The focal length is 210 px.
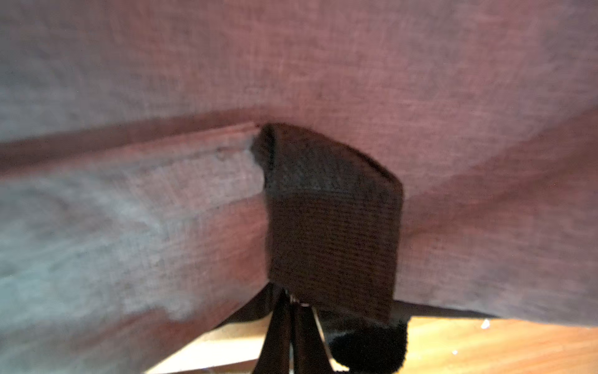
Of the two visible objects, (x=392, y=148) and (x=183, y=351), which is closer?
(x=392, y=148)

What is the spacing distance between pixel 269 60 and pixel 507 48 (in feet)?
0.24

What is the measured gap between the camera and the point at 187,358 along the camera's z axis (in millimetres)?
96

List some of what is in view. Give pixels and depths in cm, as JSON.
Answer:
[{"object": "laptop bag", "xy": [324, 64], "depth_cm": 6.2}]

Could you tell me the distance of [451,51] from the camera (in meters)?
0.06

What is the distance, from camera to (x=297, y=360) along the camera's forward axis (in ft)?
0.21

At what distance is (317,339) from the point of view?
67 mm

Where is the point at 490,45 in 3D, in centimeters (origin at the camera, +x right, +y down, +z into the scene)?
(5.9, -3.9, 6.3)

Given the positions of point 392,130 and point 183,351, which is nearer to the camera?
point 392,130

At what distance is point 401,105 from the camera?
66mm

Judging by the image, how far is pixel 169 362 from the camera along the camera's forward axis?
0.308 ft

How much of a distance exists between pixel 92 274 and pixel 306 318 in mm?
69

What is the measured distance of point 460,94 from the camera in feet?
0.22

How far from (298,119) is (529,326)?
162 millimetres

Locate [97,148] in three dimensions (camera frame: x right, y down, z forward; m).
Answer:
(-0.054, -0.010, 0.057)

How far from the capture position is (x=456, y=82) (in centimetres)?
6.6
